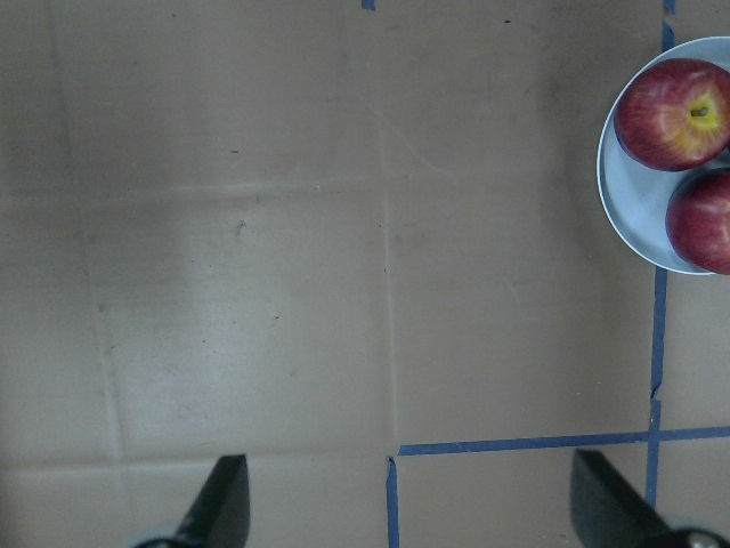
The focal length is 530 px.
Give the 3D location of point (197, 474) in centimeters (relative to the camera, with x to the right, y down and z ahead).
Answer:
(-14.9, 17.6, 46.9)

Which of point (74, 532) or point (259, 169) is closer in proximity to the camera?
point (259, 169)

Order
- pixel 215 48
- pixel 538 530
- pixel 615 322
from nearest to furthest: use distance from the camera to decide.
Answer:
pixel 215 48 < pixel 615 322 < pixel 538 530

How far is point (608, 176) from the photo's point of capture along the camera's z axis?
0.42 meters

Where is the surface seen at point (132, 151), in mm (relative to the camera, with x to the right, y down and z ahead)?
(-187, -100, 423)

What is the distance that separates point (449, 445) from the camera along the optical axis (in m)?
0.47

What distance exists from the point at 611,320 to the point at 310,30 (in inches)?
13.43

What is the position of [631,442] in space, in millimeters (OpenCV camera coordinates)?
(235, 148, 468)

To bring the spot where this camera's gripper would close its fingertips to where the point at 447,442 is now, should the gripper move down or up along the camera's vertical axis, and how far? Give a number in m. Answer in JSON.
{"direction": "down", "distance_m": 0.089}

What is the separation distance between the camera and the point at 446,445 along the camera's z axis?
46.7 cm

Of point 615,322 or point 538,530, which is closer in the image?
point 615,322

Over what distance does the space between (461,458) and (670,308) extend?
220 mm

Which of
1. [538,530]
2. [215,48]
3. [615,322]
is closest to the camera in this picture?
[215,48]

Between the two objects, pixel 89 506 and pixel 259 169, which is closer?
pixel 259 169

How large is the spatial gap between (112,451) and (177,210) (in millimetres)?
221

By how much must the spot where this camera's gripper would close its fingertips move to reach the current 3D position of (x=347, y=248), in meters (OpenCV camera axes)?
(-0.028, -0.081, 0.277)

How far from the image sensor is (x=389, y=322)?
1.470 ft

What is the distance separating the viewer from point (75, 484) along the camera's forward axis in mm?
469

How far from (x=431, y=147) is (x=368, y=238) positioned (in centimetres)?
8.8

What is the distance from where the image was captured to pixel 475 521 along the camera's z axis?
0.48 metres

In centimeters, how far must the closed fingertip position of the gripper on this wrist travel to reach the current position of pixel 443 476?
33.9

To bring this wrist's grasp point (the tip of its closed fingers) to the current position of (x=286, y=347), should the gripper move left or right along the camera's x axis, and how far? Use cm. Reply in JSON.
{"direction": "left", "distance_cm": 8.0}

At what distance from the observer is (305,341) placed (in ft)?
1.48

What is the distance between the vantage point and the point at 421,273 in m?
0.44

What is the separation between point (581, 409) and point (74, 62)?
1.658 ft

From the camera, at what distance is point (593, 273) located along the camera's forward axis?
1.450ft

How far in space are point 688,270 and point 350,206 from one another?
0.903 ft
